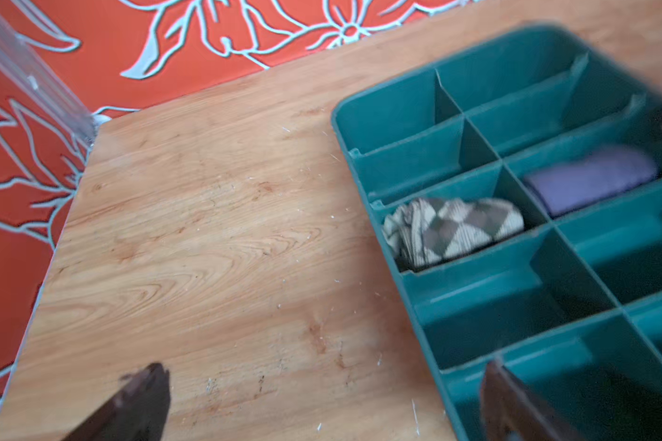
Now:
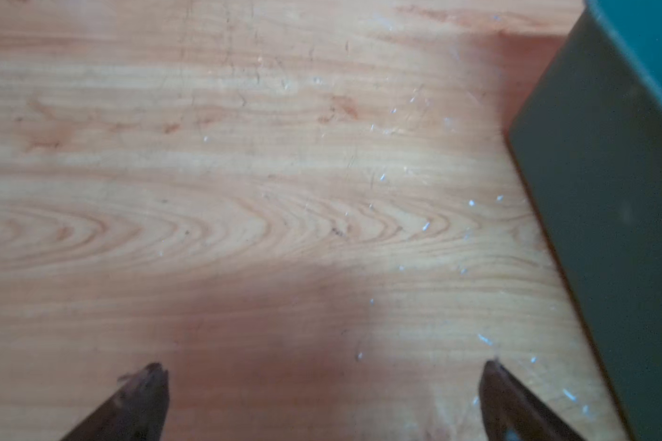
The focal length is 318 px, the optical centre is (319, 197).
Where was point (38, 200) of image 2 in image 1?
[129, 284]
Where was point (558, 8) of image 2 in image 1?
[389, 77]
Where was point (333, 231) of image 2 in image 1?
[263, 254]
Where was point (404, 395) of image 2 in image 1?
[299, 316]
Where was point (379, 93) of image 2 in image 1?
[283, 173]
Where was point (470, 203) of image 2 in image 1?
[331, 217]
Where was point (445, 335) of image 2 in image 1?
[318, 285]
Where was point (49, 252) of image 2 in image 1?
[139, 304]
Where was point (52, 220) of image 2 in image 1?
[137, 290]
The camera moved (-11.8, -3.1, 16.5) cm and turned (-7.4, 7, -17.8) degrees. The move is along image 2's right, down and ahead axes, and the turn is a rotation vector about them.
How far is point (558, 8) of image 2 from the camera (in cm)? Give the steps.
Same point in image 1: (389, 77)
Lens distortion: small, but non-square pixels can throw off triangulation
Depth by eye ~ 29.1 cm
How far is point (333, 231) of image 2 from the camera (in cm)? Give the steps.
Same point in image 1: (263, 254)
Lens distortion: small
Without the rotation = (263, 254) rotated by (7.4, -7, 17.8) degrees = (214, 188)
Shift in x = 214 - 333 = -119 px
Pixels from centre = 214 - 319 = -105 px
Depth = (focal length * move right - pixels from centre * move ahead) / shift = (318 * (-11.8) - (-105) * 16.5) / (-119) = (-3752.4 - (-1732.5)) / (-119) = -2019.9 / (-119) = 17.0 cm
